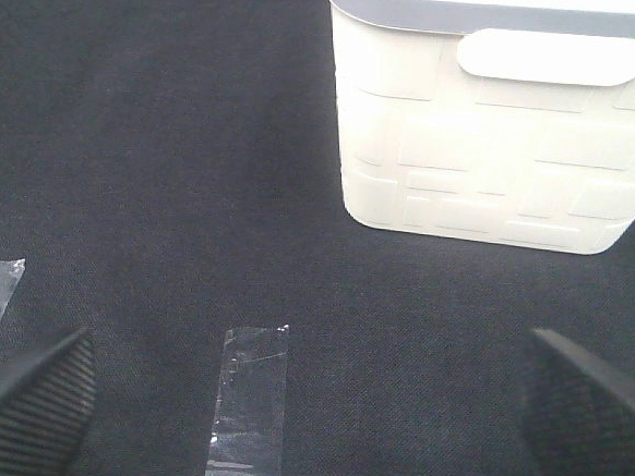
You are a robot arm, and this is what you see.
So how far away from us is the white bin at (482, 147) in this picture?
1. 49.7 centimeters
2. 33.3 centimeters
2
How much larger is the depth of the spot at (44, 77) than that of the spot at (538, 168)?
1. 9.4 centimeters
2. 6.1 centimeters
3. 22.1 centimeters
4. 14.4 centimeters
3
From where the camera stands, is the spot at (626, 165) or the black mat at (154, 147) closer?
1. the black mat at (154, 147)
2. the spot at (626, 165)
2
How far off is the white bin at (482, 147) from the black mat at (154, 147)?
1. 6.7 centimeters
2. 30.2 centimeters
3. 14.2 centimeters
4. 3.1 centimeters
2
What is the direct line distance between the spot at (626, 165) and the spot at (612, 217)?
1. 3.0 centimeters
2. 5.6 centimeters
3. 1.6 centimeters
2
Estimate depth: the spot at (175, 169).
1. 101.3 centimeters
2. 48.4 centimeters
2
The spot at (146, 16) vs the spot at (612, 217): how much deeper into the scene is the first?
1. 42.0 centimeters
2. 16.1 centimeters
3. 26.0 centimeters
3
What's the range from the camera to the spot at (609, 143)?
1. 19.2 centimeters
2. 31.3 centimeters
2
